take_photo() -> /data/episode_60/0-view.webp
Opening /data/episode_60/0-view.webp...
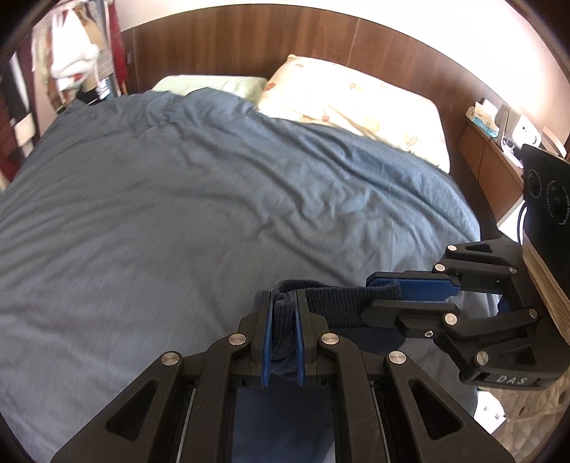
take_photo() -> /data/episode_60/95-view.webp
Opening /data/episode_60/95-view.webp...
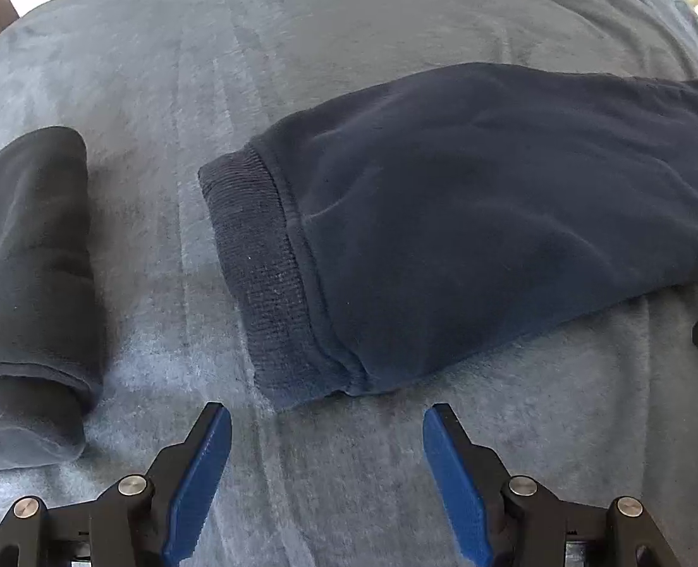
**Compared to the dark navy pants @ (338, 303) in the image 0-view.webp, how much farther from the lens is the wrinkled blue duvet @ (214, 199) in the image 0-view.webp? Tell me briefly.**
Around 11.0 inches deeper.

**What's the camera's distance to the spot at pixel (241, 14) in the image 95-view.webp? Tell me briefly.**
The spot at pixel (241, 14) in the image 95-view.webp sits about 12.6 inches away.

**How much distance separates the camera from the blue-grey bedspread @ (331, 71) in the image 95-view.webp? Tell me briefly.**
About 9.8 inches.

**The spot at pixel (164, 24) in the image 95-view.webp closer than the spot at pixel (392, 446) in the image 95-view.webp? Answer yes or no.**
No

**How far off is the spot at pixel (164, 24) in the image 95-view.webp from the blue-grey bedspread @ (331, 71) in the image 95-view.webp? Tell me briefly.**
10.3 inches or so.

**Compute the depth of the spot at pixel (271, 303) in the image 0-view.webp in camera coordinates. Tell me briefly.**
3.9 inches or so.

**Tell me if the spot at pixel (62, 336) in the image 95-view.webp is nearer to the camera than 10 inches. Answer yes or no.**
Yes

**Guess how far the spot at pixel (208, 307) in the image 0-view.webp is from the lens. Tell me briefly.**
Roughly 11.1 inches.

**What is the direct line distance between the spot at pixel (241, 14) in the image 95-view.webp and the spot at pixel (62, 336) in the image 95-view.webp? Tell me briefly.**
It comes to 14.0 inches.

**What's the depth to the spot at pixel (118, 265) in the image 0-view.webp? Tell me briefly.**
I'd estimate 11.3 inches.

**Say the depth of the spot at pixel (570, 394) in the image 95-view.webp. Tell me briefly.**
5.4 inches or so.

